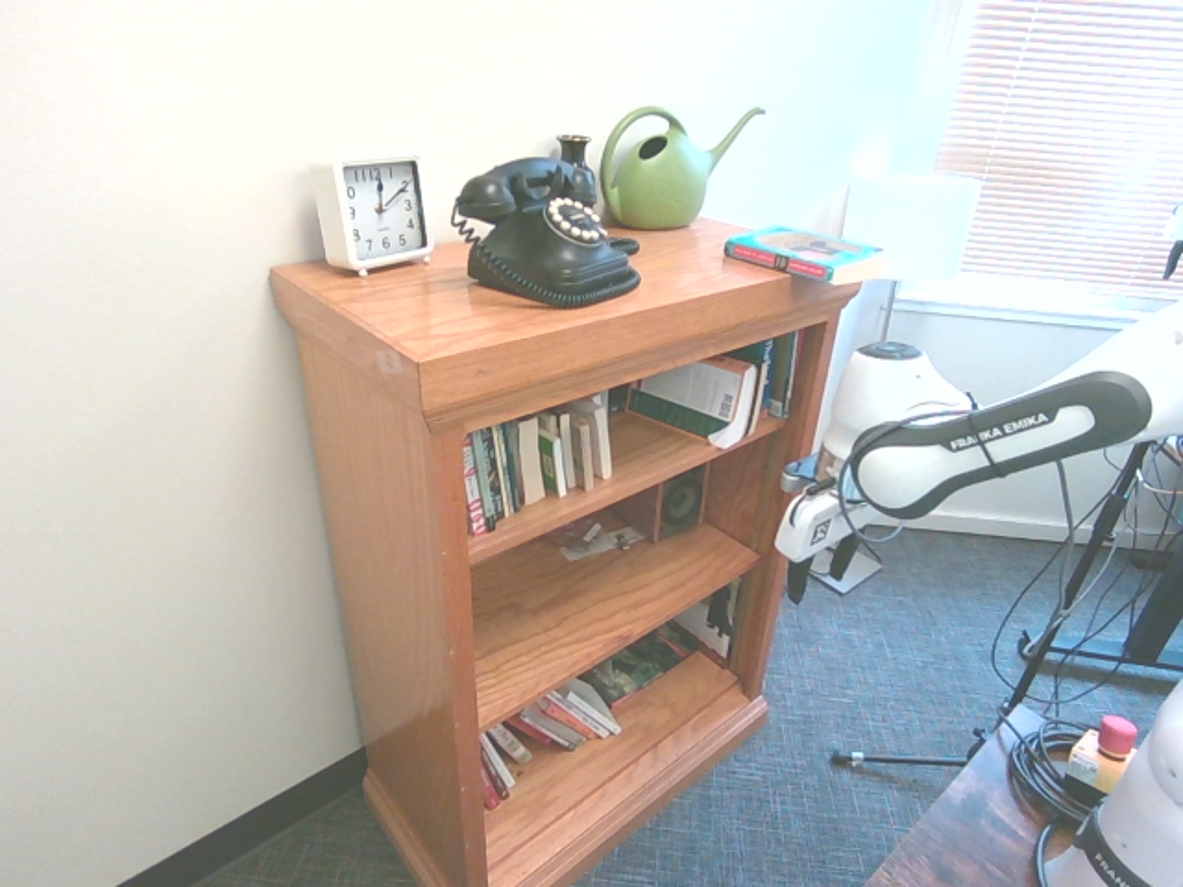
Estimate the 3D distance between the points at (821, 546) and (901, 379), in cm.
22.5
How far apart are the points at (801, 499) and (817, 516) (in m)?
0.030
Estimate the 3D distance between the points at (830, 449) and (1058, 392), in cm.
27.1
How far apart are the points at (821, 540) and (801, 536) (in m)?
0.047
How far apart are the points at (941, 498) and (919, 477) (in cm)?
2.8
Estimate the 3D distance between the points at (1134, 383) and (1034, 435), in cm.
8.0
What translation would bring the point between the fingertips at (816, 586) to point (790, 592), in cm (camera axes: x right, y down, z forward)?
-4.2, 0.2, -2.9
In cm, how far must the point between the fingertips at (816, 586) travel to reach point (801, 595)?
5.5
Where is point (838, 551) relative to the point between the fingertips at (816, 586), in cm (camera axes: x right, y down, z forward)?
3.1, -4.6, 0.5
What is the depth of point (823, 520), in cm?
87.4
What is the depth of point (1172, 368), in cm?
58.5
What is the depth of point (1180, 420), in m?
0.594
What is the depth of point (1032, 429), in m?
0.636
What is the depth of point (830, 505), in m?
0.864
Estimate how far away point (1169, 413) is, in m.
0.592
